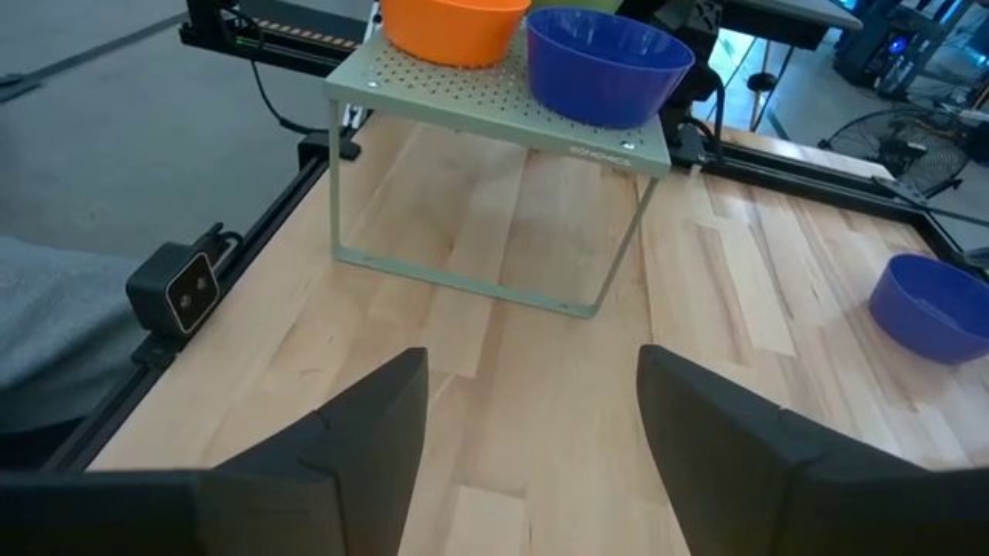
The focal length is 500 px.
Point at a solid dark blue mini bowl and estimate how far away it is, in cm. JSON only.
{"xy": [609, 67], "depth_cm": 30.3}
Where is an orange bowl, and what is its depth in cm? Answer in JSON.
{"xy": [452, 31], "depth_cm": 34.9}
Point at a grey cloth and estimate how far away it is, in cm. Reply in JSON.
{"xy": [70, 329], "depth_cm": 54.8}
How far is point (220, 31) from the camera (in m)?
0.658
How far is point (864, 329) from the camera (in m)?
0.488
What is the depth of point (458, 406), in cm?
34.6
